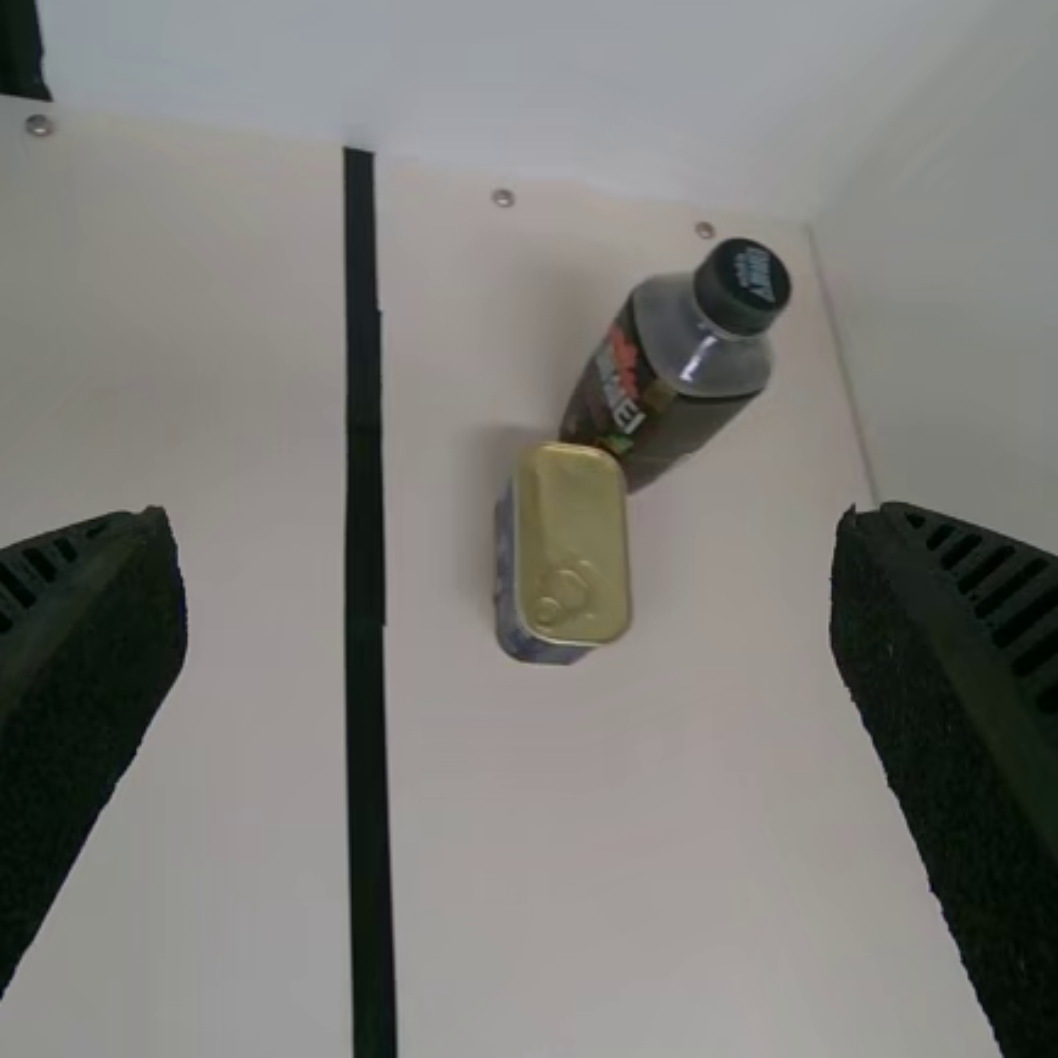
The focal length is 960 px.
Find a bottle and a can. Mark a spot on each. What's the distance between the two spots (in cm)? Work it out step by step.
Bottle: pixel (681, 362), depth ≈ 42.0 cm
Can: pixel (561, 535), depth ≈ 45.1 cm
Difference across the image ≈ 9.4 cm
Depth difference = 45.1 − 42.0 = 3.1 cm
Distance = √(difference across the image² + depth difference²) = √(9.4² + 3.1²) = 9.9 cm
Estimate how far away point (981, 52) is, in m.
0.531
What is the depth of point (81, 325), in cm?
46.4
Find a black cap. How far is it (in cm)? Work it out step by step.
Pixel: (739, 284)
Opposite edges: (708, 258), (776, 315)
Span in pixels = √((776 − 708)² + (315 − 258)²) = 89 px
Physical span ≈ 3.6 cm
Depth = focal length × physical span ÷ span in pixels = 960 × 3.6 ÷ 89 = 38.8 cm
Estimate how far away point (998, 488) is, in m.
0.506
